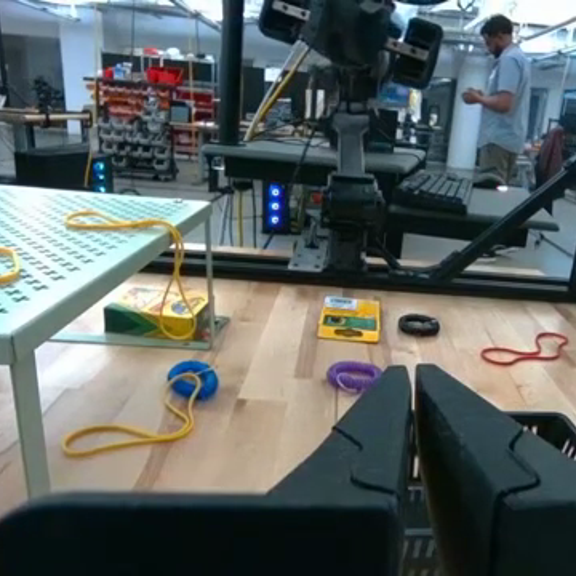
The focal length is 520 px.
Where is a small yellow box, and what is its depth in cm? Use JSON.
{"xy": [349, 319], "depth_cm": 64.0}
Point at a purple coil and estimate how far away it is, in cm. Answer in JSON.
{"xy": [352, 376], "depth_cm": 50.8}
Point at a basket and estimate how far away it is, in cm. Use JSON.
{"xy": [416, 552], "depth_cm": 26.7}
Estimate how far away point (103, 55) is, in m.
3.904
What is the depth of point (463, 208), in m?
1.124
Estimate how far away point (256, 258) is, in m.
0.821
